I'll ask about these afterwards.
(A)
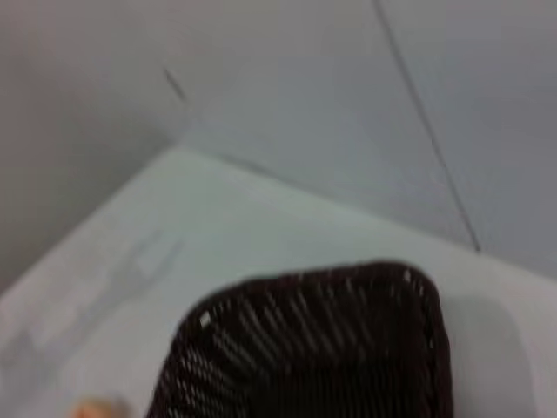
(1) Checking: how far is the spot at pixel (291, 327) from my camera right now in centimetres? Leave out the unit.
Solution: 58.1
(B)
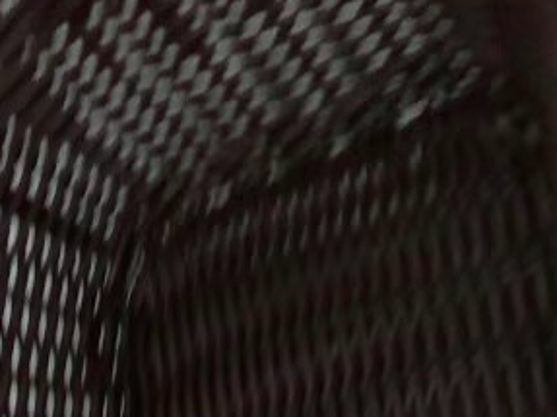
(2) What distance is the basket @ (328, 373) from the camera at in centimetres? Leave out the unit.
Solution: 31.5
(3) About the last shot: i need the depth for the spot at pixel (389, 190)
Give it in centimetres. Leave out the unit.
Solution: 32.7
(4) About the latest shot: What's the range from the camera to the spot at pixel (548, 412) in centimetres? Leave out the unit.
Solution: 28.1
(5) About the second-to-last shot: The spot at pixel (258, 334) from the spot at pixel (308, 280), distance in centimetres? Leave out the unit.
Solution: 9.8
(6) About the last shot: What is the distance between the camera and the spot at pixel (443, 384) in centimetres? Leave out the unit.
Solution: 29.7
